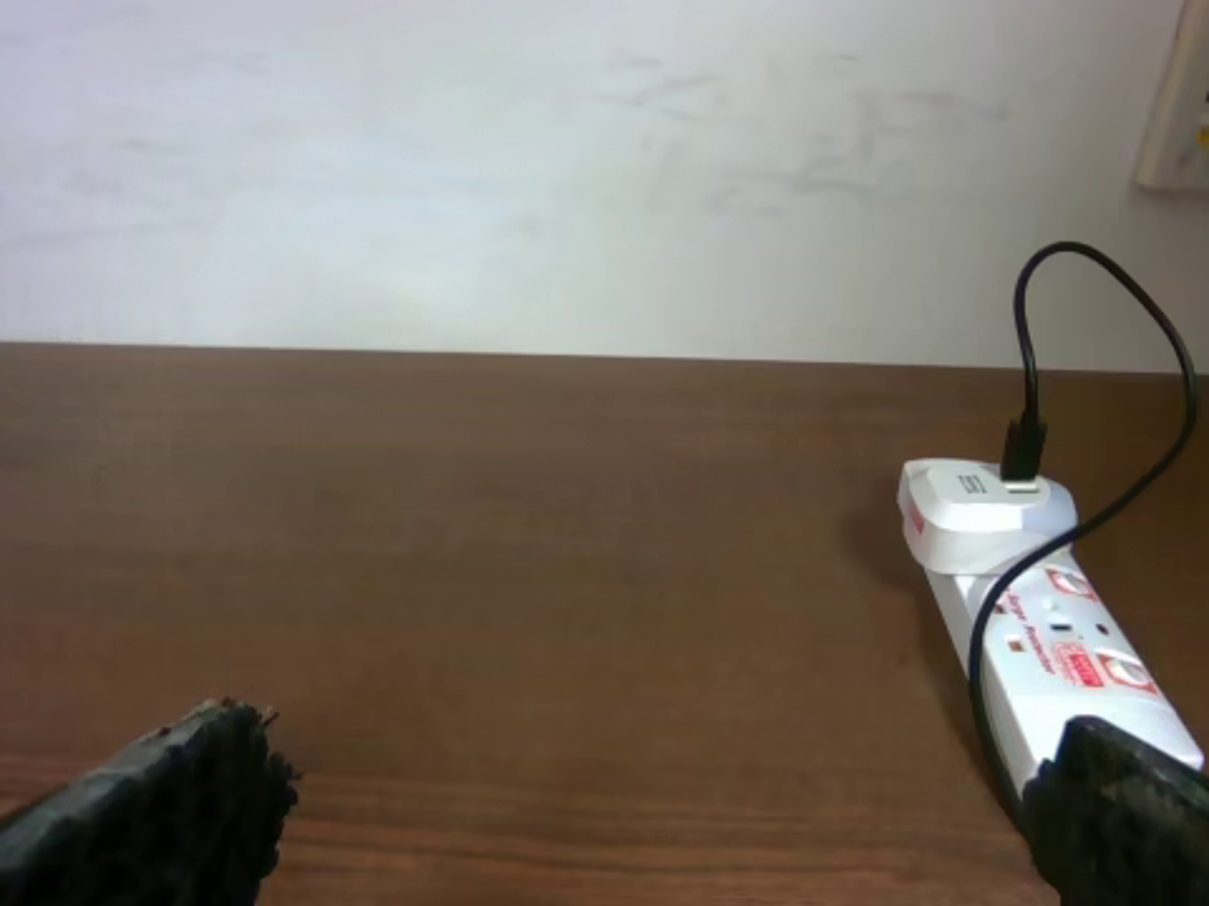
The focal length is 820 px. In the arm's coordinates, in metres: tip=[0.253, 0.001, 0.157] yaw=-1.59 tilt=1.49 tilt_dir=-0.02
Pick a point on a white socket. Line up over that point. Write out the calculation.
White socket: at (1051, 640)
Going straight down, the gripper lands: below the image
Error right in the image ~ 0.156 m
Error up in the image ~ 0.180 m
Image right, in the arm's axes = (cos(yaw), sin(yaw)) = (cos(-1.59), sin(-1.59)) = (-0.019, -1.000)
Image up, in the arm's axes = (-sin(yaw), cos(yaw)) = (1.000, -0.019)
Move = error right * image right + error up * image up = 0.156 * (-0.019, -1.000) + 0.180 * (1.000, -0.019) = (0.177, -0.159) m
New position = tip + move = (0.253, 0.001) + (0.177, -0.159) = (0.430, -0.158) m
Distance to move = sqrt(0.177**2 + (-0.159)**2) = 0.238 m
Lined up to begin with (within 0.02 m)? 0.238 >= 0.02, so no
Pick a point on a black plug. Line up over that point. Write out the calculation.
Black plug: at (1023, 459)
Going straight down, the gripper lands: below the image
Error right in the image ~ 0.160 m
Error up in the image ~ 0.248 m
Image right, in the arm's axes = (cos(yaw), sin(yaw)) = (cos(-1.59), sin(-1.59)) = (-0.019, -1.000)
Image up, in the arm's axes = (-sin(yaw), cos(yaw)) = (1.000, -0.019)
Move = error right * image right + error up * image up = 0.160 * (-0.019, -1.000) + 0.248 * (1.000, -0.019) = (0.245, -0.165) m
New position = tip + move = (0.253, 0.001) + (0.245, -0.165) = (0.498, -0.164) m
Distance to move = sqrt(0.245**2 + (-0.165)**2) = 0.295 m
Lined up to begin with (within 0.02 m)? 0.295 >= 0.02, so no
